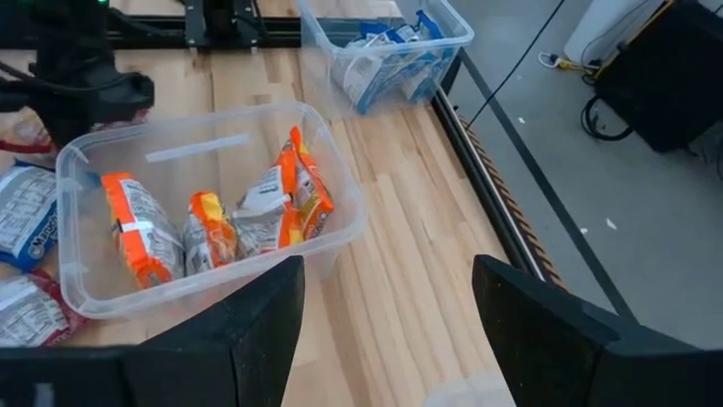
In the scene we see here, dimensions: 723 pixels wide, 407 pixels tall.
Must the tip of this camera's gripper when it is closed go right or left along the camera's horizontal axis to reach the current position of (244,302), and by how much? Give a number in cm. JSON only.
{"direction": "left", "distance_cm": 3.3}

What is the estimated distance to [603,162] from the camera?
2.004 m

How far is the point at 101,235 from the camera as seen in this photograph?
1.112 ft

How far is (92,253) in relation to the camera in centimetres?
31.6

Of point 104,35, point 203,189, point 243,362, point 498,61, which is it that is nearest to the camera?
point 243,362

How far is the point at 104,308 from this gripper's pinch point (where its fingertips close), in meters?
0.263

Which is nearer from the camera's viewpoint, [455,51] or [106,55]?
[106,55]

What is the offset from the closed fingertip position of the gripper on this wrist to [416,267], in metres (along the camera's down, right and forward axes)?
(0.066, 0.070, 0.396)

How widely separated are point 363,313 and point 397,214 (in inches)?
6.34

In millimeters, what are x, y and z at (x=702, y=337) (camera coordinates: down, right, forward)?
(540, 1416, 1499)

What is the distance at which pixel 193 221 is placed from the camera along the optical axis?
382mm

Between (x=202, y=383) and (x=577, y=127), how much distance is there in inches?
99.09

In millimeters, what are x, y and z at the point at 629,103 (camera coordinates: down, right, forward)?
(-591, 1572, 2101)

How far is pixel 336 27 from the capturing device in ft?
2.293

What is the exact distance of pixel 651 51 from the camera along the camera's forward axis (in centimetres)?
193.5

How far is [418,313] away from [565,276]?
1.360 meters

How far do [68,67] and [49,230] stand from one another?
0.601ft

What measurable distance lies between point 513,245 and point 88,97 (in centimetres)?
55.7

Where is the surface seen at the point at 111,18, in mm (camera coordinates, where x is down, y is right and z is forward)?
(-306, -402, 595)

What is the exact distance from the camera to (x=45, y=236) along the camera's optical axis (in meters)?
0.411

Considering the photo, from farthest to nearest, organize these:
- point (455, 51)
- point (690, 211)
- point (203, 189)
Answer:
1. point (690, 211)
2. point (455, 51)
3. point (203, 189)

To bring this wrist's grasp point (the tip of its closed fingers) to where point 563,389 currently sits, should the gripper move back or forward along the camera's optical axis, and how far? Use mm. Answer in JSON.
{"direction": "back", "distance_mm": 41}

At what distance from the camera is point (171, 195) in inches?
19.64

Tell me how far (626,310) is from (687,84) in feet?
4.141

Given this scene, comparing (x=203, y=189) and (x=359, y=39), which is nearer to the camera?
(x=203, y=189)

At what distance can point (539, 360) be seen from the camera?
0.075 metres
